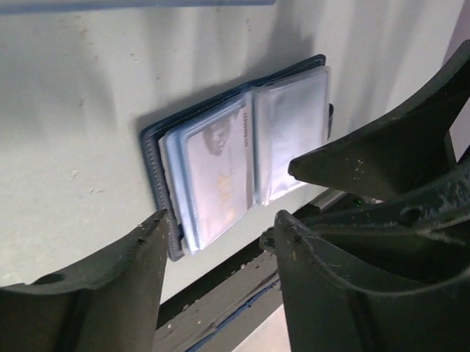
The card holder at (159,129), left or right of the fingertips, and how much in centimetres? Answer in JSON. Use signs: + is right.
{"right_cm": -3.3}
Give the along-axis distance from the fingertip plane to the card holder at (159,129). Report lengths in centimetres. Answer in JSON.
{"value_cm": 4.9}
